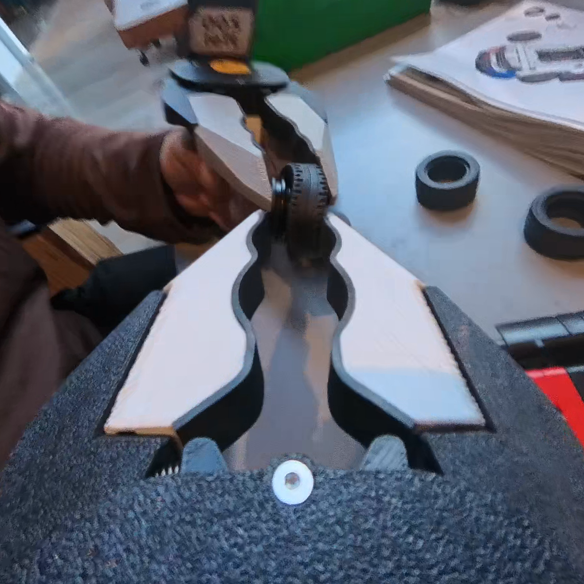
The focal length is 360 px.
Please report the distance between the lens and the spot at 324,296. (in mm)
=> 245 mm
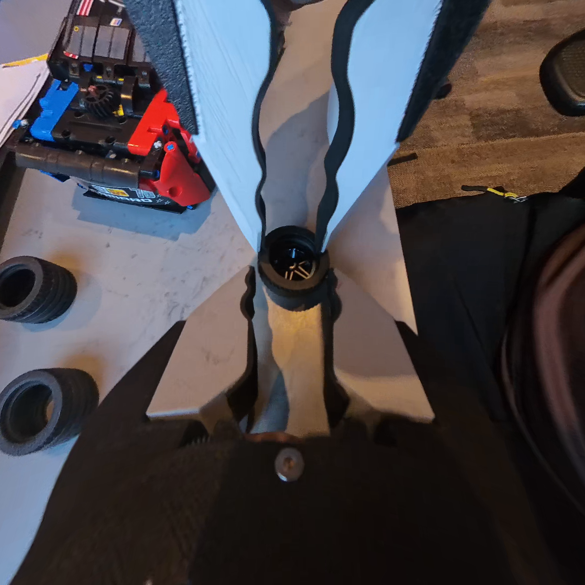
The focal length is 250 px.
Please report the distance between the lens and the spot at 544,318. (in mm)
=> 197 mm
